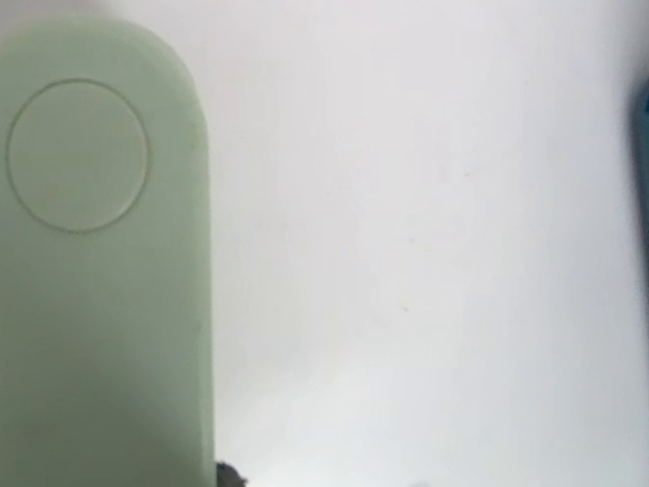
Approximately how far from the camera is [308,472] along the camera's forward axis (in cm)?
11.4

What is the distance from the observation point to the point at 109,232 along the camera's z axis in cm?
6.5

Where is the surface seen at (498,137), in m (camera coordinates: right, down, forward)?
(0.026, -0.017, 0.120)

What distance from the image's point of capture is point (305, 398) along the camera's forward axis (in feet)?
0.365

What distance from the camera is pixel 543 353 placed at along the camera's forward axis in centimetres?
13.1

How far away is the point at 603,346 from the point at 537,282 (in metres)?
0.017

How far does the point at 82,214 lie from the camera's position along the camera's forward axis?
0.064 meters

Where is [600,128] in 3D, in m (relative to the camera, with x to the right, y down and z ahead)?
(0.043, -0.019, 0.129)

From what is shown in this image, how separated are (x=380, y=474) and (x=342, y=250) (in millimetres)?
36

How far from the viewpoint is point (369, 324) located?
114 mm

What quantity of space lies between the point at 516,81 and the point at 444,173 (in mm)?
19

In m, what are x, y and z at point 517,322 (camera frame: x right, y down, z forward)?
(0.029, 0.011, 0.128)

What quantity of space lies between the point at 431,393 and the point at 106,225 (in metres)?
0.072

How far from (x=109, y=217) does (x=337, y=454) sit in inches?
2.55

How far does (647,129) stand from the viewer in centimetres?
13.1

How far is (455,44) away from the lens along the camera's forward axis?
11.2cm

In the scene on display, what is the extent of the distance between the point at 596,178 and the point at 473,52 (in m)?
0.032

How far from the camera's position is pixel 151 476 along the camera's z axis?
0.232 feet
